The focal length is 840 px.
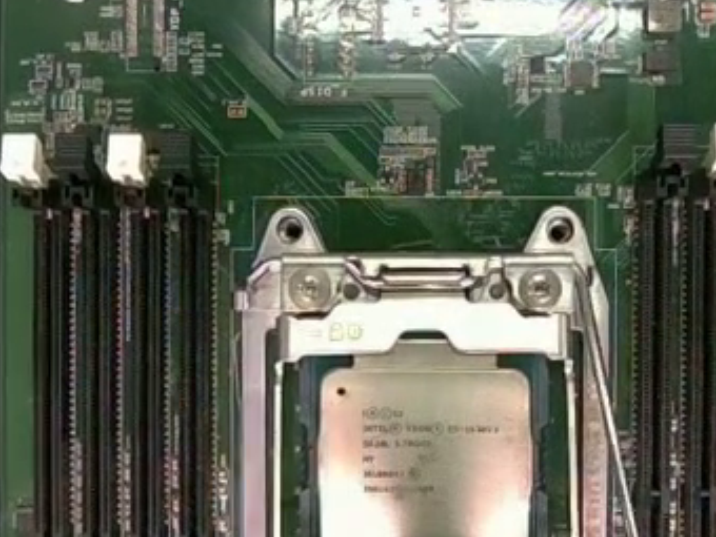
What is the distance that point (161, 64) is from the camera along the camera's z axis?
0.600 ft

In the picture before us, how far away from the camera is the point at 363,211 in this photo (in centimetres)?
17.8

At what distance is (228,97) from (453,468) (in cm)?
9.1

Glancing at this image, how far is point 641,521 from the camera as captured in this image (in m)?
0.169

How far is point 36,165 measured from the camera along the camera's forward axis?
0.166m

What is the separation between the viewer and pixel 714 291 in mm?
169

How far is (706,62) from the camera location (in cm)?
17.5

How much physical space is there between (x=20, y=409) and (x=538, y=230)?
116 millimetres

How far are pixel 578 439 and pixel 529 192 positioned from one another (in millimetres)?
52

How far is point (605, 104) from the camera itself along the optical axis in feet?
0.578

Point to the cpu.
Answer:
(424, 462)

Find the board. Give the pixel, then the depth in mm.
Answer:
[356,121], 179 mm

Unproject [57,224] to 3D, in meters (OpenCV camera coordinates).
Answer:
(-0.062, -0.009, 0.177)

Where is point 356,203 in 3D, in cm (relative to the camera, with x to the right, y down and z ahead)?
(0.0, -1.4, 17.8)

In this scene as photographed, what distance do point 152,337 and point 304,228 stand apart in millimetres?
39

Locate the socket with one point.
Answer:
(264, 434)

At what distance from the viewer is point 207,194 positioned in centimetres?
17.6
